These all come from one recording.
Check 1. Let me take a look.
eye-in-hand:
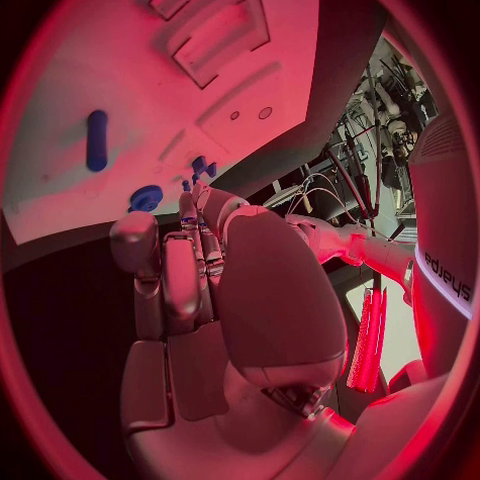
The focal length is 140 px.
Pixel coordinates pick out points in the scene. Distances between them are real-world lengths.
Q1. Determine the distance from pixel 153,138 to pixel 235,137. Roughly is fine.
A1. 5 in

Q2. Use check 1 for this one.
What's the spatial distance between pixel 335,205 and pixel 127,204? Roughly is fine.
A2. 63 in

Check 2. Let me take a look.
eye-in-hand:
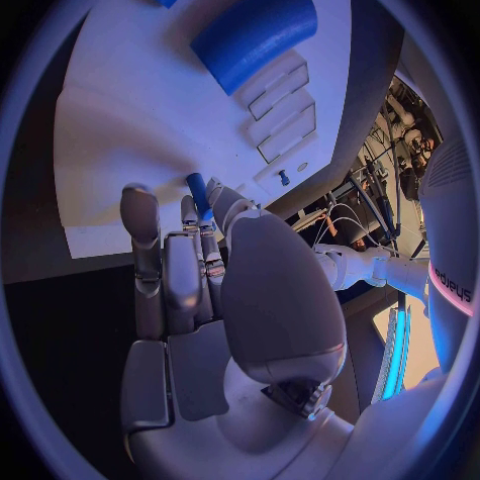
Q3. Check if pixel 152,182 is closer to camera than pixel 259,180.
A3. Yes

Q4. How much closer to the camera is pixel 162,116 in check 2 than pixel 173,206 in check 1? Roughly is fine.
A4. 10 in

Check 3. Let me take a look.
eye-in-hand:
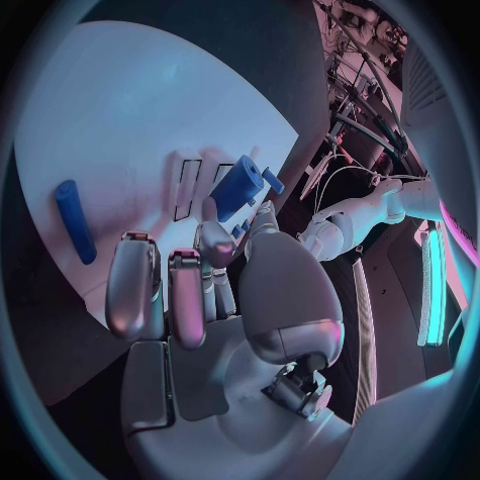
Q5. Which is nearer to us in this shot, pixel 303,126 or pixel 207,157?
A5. Pixel 207,157

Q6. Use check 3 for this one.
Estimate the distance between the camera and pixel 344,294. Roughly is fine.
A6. 62 in

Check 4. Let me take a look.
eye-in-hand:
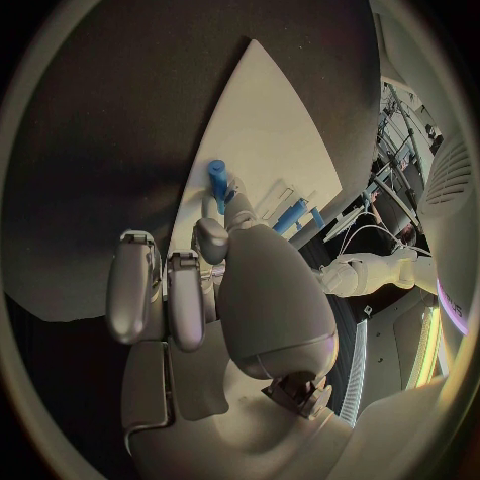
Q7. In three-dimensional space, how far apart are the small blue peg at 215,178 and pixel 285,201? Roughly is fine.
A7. 5 in

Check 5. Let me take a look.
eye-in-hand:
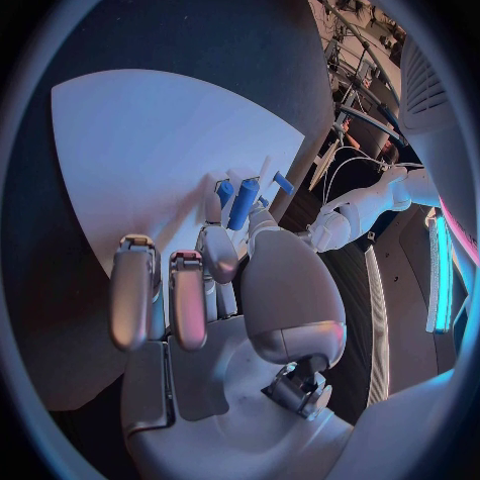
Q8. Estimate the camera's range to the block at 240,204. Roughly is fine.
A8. 6 in

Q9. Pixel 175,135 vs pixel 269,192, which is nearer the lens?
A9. Pixel 175,135

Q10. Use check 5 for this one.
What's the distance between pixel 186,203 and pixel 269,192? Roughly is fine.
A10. 8 in

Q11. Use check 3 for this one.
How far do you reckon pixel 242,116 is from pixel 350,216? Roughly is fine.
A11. 14 in

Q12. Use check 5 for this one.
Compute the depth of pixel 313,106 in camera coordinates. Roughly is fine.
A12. 9 in

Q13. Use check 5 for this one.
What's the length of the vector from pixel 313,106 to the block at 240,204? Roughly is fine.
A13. 10 in

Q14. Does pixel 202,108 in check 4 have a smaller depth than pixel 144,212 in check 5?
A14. Yes

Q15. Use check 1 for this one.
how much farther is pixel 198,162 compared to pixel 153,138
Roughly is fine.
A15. 3 in

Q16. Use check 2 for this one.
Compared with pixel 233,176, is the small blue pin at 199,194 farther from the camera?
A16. No

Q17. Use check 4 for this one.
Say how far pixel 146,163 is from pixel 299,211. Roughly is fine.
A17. 8 in

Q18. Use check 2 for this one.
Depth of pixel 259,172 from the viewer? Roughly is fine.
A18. 8 in

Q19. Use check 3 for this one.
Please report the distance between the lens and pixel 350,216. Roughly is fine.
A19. 12 in

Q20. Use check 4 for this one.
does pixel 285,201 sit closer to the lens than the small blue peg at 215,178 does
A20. No

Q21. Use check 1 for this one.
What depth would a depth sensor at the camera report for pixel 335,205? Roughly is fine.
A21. 48 in

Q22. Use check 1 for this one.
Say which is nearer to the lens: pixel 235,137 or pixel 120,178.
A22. Pixel 120,178

